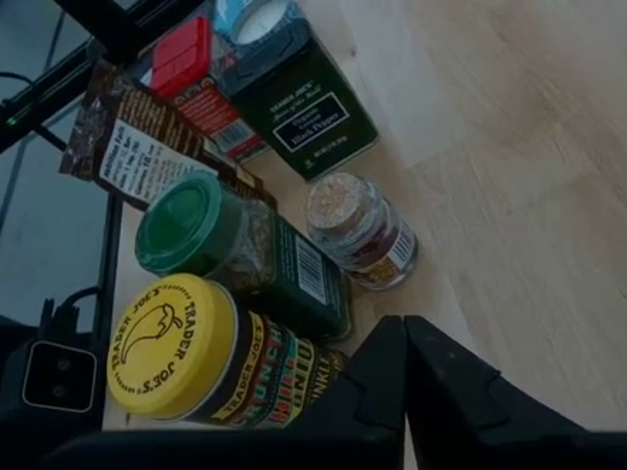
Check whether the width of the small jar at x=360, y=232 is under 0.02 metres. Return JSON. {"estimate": false}
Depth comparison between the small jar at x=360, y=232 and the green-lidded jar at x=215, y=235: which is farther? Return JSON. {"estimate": "small jar"}
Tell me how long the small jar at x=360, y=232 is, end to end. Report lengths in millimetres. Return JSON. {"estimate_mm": 69}
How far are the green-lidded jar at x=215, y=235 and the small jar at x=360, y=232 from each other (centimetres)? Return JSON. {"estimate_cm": 7.0}
